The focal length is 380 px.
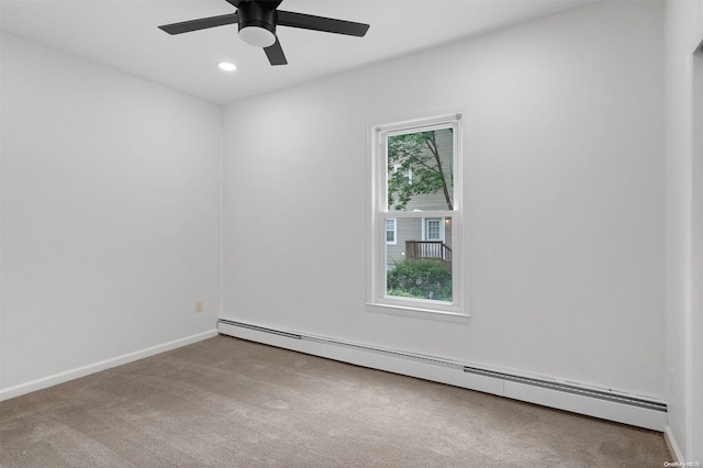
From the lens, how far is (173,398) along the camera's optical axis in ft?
8.81

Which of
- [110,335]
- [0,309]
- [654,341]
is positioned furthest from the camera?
[110,335]

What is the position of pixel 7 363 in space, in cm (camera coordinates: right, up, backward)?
(-242, -91, -270)

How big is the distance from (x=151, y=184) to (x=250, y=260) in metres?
1.21

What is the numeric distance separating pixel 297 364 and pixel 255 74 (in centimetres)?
262

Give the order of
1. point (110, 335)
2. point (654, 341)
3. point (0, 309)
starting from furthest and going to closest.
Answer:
point (110, 335) → point (0, 309) → point (654, 341)

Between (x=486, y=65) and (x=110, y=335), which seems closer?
(x=486, y=65)

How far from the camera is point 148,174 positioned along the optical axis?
3615mm

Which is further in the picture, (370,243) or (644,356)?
(370,243)

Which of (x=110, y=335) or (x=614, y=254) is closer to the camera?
(x=614, y=254)

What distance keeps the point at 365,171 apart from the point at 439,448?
2.16 metres

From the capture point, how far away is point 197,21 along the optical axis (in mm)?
2092

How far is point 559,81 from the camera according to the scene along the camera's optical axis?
2527 millimetres

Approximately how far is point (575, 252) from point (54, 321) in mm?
3810

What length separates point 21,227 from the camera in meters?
2.77

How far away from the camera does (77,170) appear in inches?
122

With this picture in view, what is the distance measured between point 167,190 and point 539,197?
331 cm

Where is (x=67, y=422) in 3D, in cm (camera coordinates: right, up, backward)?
(-174, -115, -235)

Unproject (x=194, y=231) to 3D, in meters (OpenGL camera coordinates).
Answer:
(-1.66, 0.03, -4.06)

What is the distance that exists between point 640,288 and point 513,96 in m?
1.47

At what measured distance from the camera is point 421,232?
318 centimetres

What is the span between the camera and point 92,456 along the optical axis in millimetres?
1991

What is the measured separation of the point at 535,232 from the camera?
2611 millimetres
